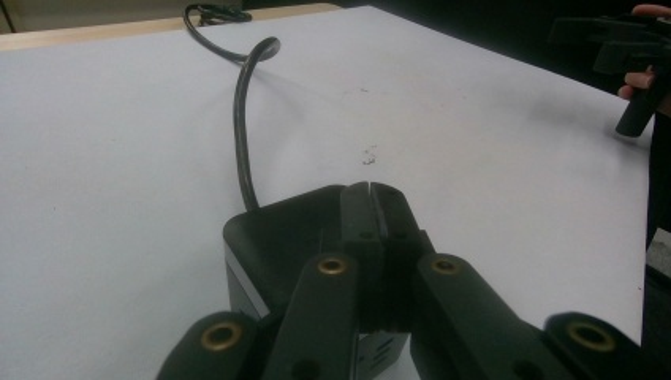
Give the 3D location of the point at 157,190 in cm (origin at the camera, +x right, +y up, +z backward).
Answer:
(-11.0, 0.0, -21.2)

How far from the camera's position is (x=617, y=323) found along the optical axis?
0.632 feet

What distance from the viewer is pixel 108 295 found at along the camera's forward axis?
0.519 feet

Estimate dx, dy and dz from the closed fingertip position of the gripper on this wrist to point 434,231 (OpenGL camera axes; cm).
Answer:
(5.5, -2.0, -11.1)

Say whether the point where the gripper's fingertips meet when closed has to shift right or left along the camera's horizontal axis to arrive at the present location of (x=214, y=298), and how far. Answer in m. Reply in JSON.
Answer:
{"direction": "left", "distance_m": 0.068}

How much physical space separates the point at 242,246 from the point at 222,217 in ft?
0.313

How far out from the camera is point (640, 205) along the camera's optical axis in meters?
0.289

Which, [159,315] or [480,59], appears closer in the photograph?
[159,315]

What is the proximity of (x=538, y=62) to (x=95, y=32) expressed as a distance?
27.28 inches

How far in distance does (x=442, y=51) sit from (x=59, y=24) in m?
1.368

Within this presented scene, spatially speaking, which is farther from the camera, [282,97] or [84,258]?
[282,97]

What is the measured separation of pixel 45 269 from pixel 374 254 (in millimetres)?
169

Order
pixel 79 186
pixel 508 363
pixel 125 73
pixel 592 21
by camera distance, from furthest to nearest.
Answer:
pixel 592 21 > pixel 125 73 > pixel 79 186 > pixel 508 363

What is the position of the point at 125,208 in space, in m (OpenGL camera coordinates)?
(-0.122, -0.010, -0.198)

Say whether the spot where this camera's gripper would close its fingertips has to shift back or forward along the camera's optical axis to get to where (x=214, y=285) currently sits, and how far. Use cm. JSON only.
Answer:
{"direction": "forward", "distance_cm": 5.7}

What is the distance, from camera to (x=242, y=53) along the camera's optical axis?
1.291 feet

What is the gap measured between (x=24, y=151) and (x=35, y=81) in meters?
0.102

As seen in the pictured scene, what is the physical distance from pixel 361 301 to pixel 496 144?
0.300 meters

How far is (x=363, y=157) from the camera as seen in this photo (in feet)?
0.905

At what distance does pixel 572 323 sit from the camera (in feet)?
0.194

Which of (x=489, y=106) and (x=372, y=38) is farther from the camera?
(x=372, y=38)

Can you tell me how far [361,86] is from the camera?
37.9cm

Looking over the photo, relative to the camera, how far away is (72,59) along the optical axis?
0.317 meters

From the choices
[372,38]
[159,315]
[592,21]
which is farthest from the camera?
[372,38]

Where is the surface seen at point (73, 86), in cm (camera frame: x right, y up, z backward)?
(-21.9, 8.7, -28.5)

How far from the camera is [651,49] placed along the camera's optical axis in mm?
275

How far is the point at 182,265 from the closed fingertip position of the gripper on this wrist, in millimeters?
113
